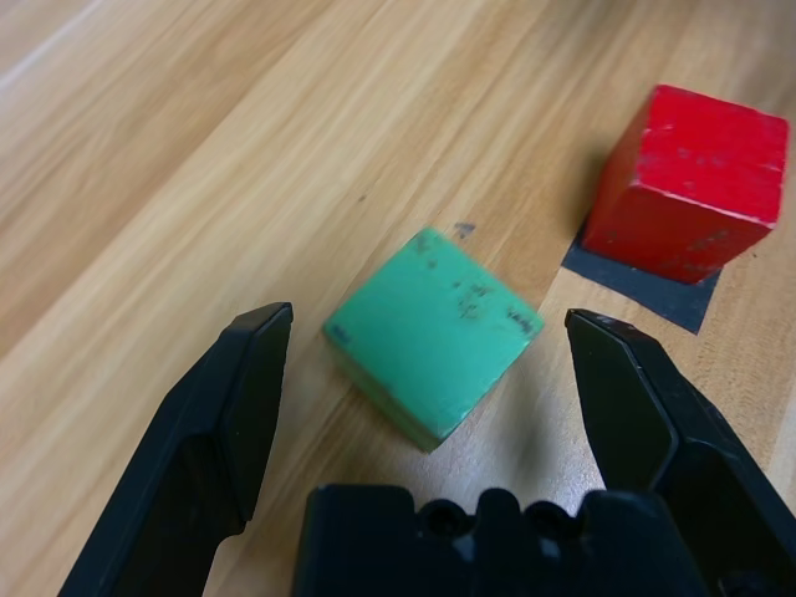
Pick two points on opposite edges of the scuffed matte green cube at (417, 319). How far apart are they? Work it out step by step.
True size ≈ 4.0 cm
Edge pixels: (373, 275), (489, 391)
Apparent size = √((489 − 373)² + (391 − 275)²) = 164 px
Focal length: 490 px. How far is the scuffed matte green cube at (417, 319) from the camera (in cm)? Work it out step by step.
Depth = focal length × true size / apparent size = 490 × 4.0 / 164 = 12.0 cm
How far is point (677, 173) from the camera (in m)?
0.14
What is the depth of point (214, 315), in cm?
16.2
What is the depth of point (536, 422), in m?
0.15
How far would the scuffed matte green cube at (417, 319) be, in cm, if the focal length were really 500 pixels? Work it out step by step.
Depth = focal length × true size / apparent size = 500 × 4.0 / 164 = 12.2 cm
